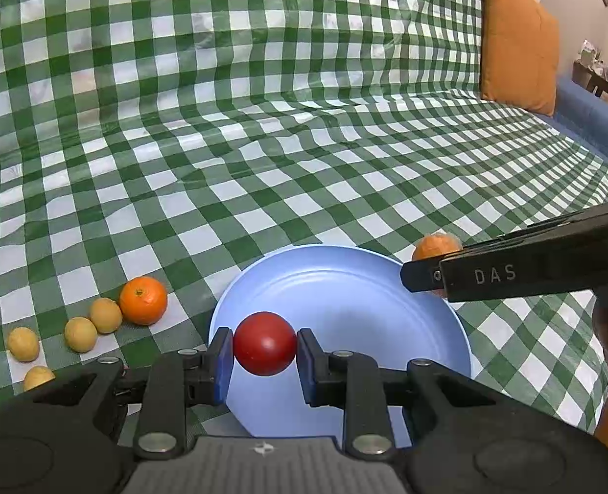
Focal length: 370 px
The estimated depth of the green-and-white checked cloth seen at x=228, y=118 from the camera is 51.3 cm.
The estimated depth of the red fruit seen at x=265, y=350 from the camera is 13.8 cm.
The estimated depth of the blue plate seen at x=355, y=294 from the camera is 31.2 cm.
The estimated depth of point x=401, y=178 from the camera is 47.7 cm.
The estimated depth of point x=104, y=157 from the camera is 40.0 cm.
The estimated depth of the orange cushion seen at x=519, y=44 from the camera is 87.0 cm.
